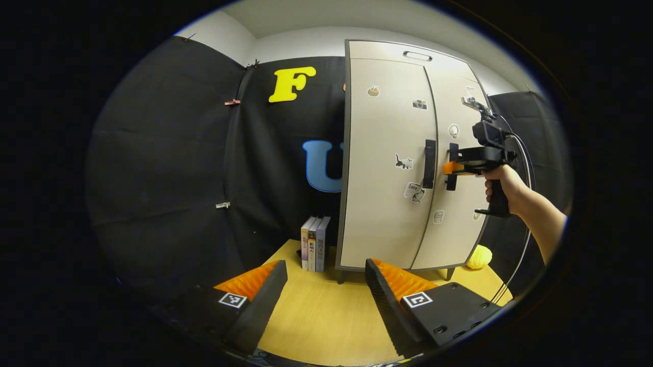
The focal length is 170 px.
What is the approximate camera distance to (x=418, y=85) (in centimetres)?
35.8

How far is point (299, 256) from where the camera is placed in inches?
30.53

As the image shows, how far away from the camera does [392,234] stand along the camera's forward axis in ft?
1.508

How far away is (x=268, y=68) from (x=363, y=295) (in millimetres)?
1532

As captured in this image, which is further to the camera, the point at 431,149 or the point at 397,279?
the point at 431,149

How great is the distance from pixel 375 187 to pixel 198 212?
2.896ft

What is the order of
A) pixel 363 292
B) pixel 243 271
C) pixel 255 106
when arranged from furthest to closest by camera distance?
pixel 243 271 → pixel 255 106 → pixel 363 292

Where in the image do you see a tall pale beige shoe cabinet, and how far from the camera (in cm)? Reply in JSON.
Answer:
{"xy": [387, 168], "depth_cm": 42.9}

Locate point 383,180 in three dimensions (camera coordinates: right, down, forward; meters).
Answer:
(0.164, -0.017, 0.438)

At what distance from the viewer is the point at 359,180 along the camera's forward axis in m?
0.452

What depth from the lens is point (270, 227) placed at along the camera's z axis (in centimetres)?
98.3

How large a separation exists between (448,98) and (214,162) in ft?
3.700

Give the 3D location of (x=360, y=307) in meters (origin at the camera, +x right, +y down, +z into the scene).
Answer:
(0.124, 0.490, 0.418)

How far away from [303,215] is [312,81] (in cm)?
93.4

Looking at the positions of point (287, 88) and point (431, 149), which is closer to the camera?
point (431, 149)

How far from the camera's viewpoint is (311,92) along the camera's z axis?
2.663 ft

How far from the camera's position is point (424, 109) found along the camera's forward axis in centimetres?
37.1

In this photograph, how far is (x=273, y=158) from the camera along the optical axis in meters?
0.886
